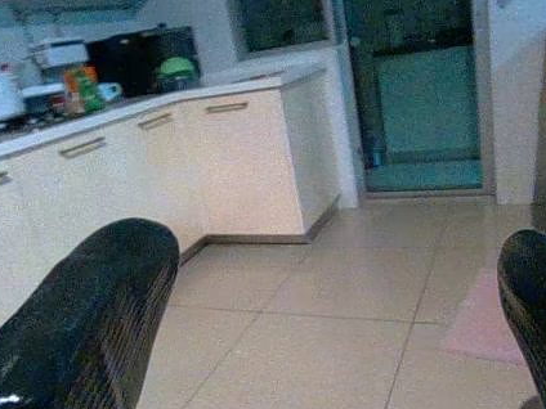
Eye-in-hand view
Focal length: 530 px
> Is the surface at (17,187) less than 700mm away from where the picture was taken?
no
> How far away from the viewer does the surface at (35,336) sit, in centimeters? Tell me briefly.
Looking through the camera, the surface at (35,336) is about 6.4cm away.
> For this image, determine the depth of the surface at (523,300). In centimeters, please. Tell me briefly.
From the viewpoint of this photo, the surface at (523,300) is 9.1cm away.
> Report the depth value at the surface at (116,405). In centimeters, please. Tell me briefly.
Looking through the camera, the surface at (116,405) is about 7.6cm away.
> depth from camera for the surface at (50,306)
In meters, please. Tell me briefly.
The range from the camera to the surface at (50,306) is 0.069m.
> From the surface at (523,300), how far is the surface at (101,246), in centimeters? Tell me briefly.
The vector from the surface at (523,300) to the surface at (101,246) has a length of 7.4cm.
